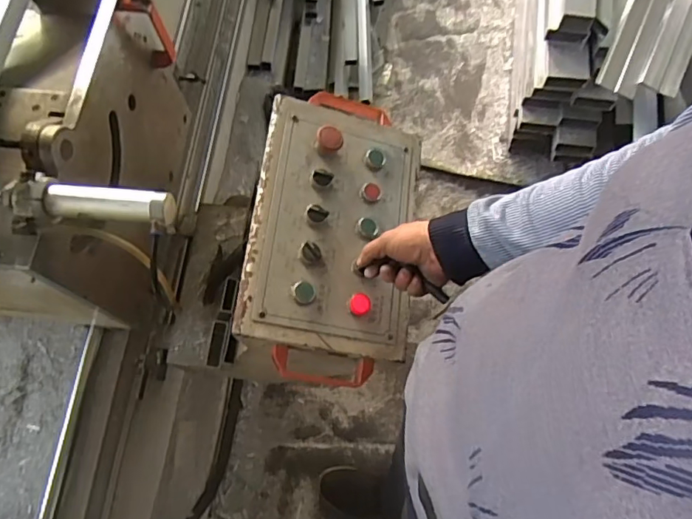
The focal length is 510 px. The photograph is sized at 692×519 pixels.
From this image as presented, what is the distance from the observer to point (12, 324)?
3.374 feet

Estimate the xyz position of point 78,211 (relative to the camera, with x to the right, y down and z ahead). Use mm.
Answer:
(-303, -54, 585)

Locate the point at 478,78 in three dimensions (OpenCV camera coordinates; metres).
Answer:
(0.428, -0.580, 1.671)

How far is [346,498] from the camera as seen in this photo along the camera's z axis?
1257 millimetres

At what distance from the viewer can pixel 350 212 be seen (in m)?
0.712

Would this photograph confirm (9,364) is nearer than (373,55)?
Yes

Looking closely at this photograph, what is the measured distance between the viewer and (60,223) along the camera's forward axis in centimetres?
58.8

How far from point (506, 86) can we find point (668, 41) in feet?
1.723

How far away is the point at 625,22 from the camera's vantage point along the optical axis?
1191mm

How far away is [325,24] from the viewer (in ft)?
5.410

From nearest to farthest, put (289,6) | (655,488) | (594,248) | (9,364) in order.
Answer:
1. (655,488)
2. (594,248)
3. (9,364)
4. (289,6)

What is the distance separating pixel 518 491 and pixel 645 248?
0.118 meters

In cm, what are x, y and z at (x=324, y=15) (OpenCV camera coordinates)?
(-6.7, -76.8, 164.3)

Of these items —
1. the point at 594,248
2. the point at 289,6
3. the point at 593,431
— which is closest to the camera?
the point at 593,431

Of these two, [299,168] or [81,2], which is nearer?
[299,168]

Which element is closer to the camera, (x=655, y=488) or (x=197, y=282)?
(x=655, y=488)

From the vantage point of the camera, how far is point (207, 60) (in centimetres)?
122.2

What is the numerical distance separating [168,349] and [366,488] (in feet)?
2.024

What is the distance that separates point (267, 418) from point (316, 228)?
0.800 metres

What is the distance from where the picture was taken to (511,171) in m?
1.540

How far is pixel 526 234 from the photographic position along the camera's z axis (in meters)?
0.519

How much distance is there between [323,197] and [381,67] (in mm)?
1129

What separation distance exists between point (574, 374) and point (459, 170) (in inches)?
55.19
